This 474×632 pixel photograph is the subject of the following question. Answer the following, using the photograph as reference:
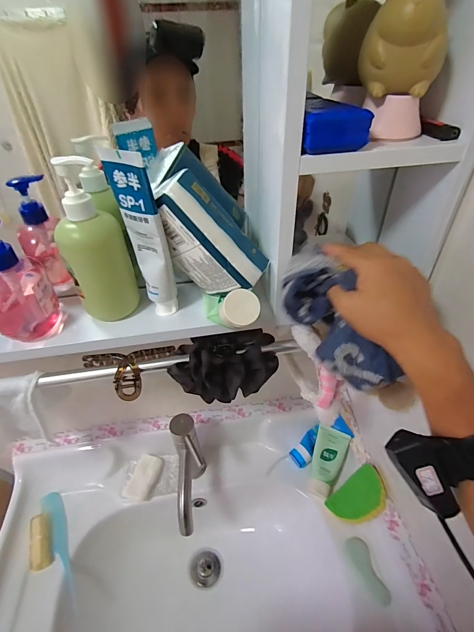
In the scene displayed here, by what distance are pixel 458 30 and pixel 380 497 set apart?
67.2cm

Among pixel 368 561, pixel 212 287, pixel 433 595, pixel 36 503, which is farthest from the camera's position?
pixel 36 503

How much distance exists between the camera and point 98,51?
1.518 m

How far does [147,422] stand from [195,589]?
1.165 feet

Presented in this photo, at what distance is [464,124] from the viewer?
316mm

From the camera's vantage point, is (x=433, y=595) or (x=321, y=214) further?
(x=321, y=214)

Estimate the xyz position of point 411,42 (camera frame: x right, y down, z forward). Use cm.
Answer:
(14.6, -22.9, 27.3)

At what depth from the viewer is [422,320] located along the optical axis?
283 mm

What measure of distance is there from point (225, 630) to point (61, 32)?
2.146 m

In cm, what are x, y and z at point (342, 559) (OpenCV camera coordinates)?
(18.6, 42.6, 57.1)

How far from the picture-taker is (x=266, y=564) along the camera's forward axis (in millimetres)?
650

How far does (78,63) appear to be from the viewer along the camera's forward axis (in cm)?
152.4

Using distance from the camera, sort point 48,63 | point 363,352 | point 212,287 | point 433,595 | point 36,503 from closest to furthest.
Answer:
point 363,352 → point 212,287 → point 433,595 → point 36,503 → point 48,63

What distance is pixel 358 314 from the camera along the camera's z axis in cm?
30.9

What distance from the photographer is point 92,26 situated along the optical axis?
4.808 feet

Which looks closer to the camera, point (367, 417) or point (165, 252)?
point (165, 252)

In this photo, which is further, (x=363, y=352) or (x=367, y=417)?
(x=367, y=417)

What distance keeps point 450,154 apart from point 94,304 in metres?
0.419

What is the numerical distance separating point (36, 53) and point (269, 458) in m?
1.898

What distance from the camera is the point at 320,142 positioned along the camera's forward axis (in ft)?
0.952

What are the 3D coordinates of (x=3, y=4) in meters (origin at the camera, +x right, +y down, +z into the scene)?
(-1.045, -1.391, 1.458)

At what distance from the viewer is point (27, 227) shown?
0.442 metres

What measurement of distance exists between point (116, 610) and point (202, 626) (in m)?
0.172
